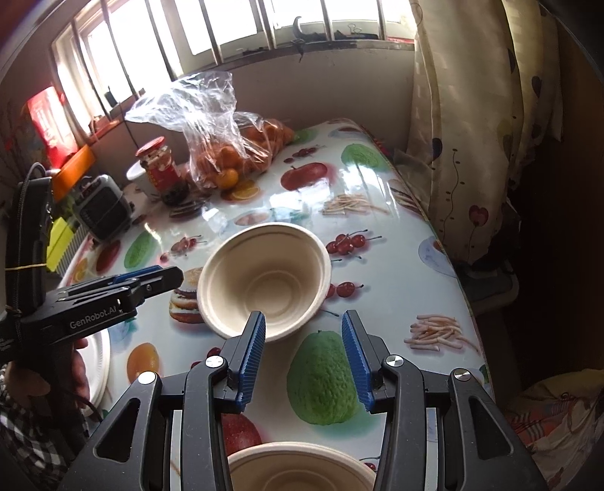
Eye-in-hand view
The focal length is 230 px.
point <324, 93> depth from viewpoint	47.6 cm.
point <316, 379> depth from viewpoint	19.2 cm.
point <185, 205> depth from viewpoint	40.4 cm.
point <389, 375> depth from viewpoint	7.1 cm.
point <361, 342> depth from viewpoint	9.2 cm.
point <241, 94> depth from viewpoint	46.5 cm.
